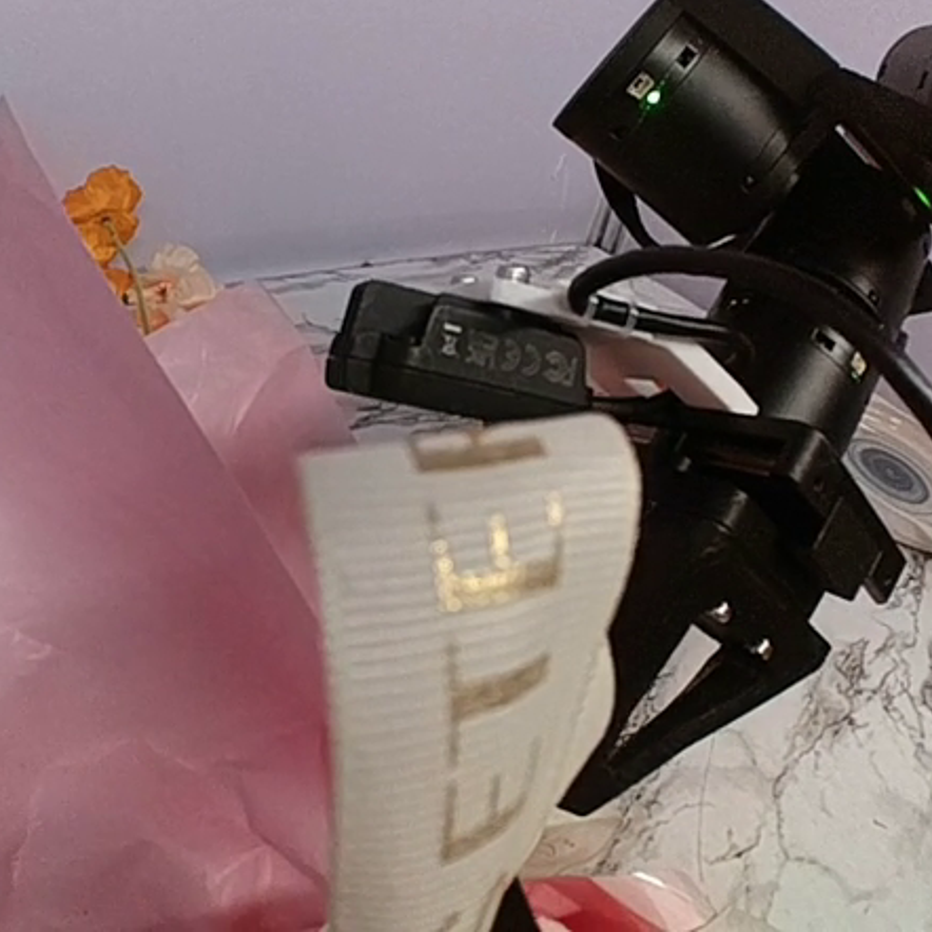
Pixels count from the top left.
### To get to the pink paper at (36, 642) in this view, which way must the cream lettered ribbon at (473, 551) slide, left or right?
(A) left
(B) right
A

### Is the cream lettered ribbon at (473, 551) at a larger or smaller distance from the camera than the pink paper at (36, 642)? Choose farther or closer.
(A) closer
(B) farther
A

